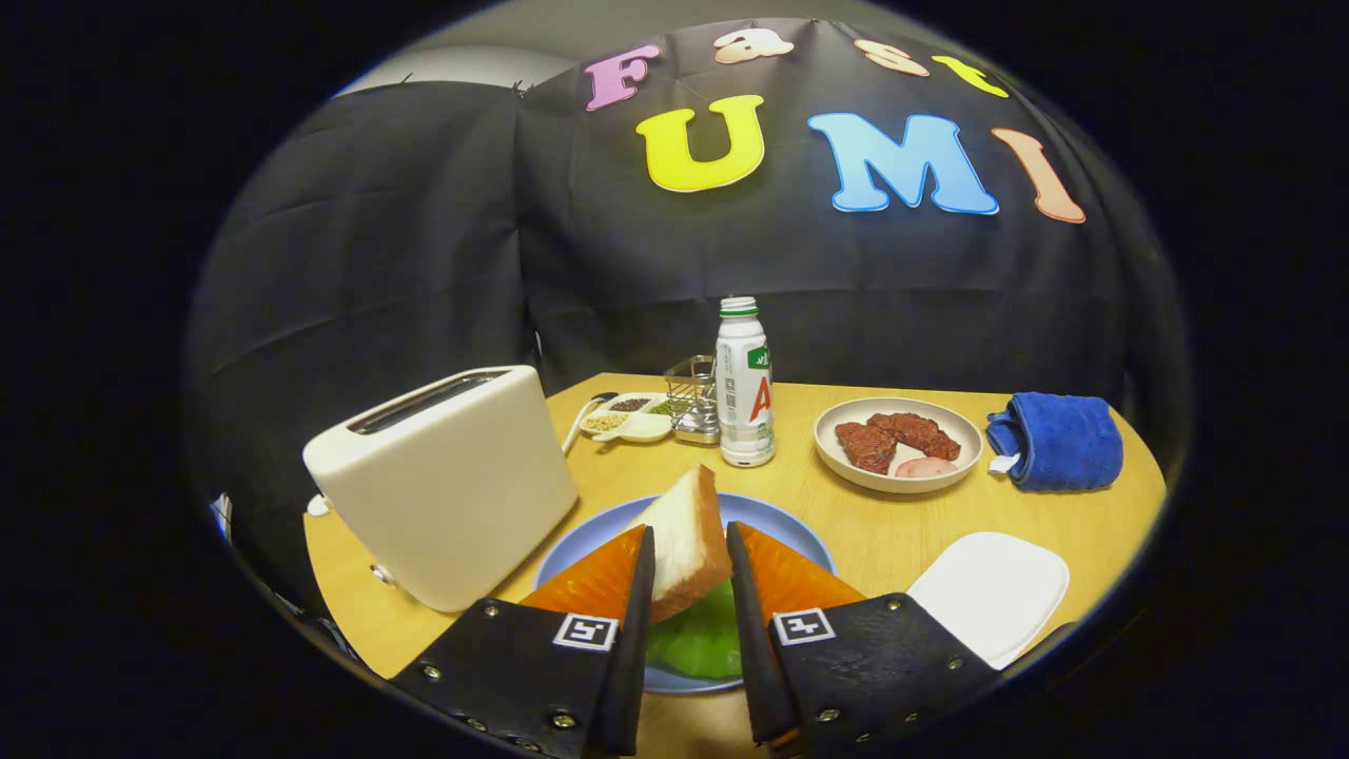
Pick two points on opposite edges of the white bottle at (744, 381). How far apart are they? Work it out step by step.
True size ≈ 6.0 cm
Endpoints: (715, 383), (772, 381)
Size in the image = √((772 - 715)² + (383 - 381)²) = 57 px
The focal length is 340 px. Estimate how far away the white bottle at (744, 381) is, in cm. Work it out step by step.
Depth = focal length · true size / size in the image = 340 · 6.0 / 57 = 35.8 cm
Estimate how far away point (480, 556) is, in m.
0.190
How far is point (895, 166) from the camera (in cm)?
40.9
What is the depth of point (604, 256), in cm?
78.1
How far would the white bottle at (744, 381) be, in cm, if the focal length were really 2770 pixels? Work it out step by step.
Depth = focal length · true size / size in the image = 2770 · 6.0 / 57 = 291.6 cm
